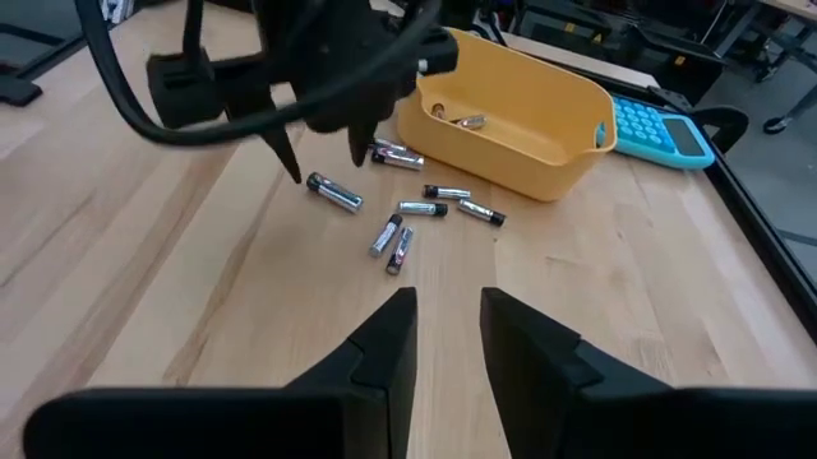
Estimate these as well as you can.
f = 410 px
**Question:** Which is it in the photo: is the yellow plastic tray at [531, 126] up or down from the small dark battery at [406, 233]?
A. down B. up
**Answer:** B

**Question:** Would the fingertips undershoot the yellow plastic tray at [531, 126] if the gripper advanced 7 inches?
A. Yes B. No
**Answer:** A

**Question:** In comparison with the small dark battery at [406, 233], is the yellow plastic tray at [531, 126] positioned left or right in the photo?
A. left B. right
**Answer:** B

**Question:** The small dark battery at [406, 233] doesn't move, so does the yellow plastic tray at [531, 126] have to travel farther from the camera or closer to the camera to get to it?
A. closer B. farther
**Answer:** A

